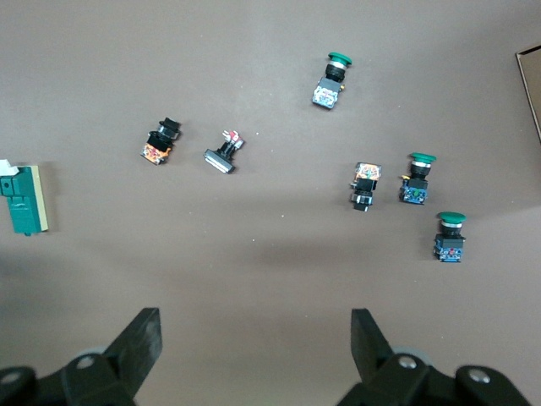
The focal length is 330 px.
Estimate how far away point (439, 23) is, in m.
0.486
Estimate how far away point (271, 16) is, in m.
0.505
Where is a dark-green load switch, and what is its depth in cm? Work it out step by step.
Position in the image: (19, 181)
Edge pixels: (17, 166), (28, 235)
Span in pixels = √((28 - 17)² + (235 - 166)²) = 70 px
Actual span ≈ 12.2 cm
Distance from the camera = focal length · actual span / span in pixels = 330 · 12.2 / 70 = 57.5 cm
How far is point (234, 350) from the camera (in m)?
0.618
